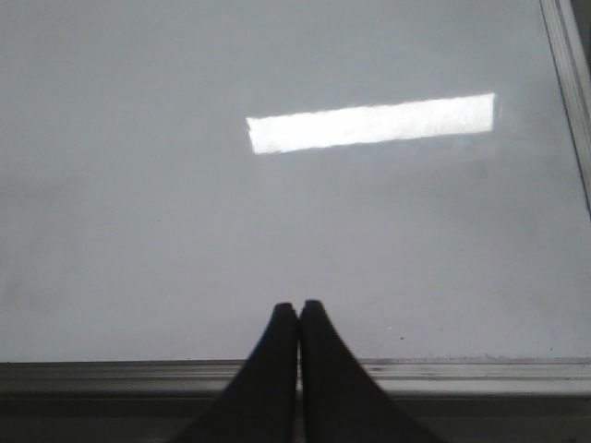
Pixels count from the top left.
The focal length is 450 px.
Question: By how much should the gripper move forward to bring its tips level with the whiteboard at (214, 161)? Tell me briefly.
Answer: Around 20.7 cm forward.

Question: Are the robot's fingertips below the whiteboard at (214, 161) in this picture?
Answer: Yes.

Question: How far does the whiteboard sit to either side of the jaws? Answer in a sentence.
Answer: My estimate is 5.6 cm left.

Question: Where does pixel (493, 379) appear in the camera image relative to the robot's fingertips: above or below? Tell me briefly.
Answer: Pixel (493, 379) appears below the robot's fingertips in the camera image.

